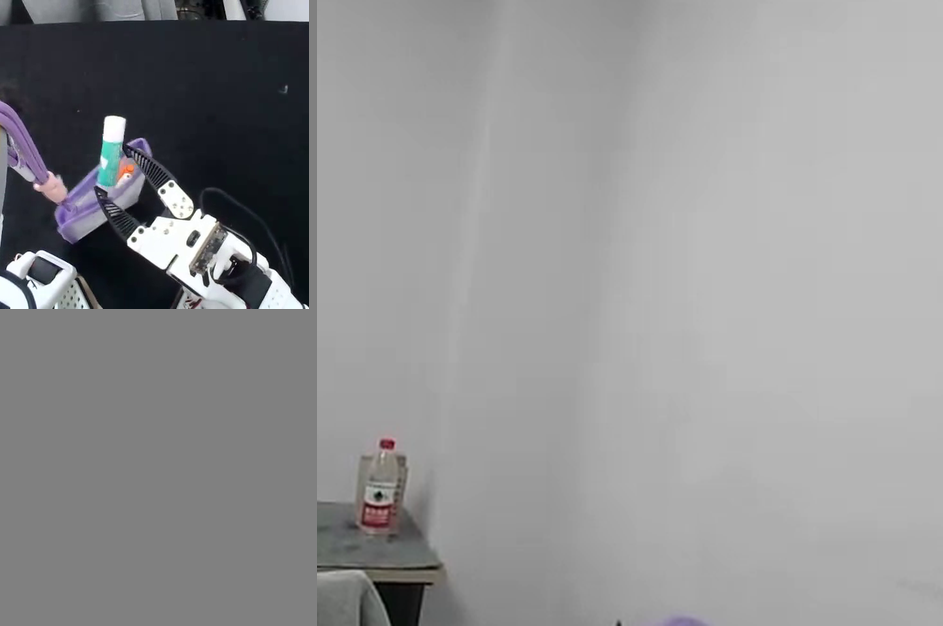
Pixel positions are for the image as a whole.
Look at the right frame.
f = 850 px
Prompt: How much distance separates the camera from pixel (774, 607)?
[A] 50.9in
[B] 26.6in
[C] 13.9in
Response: A

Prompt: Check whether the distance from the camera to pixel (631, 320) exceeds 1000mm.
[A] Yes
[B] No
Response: A

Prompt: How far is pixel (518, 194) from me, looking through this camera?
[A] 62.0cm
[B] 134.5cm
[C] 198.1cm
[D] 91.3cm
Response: C

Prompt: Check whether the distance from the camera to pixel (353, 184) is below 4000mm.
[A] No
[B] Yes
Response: B

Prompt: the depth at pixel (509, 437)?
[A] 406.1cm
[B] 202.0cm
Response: B

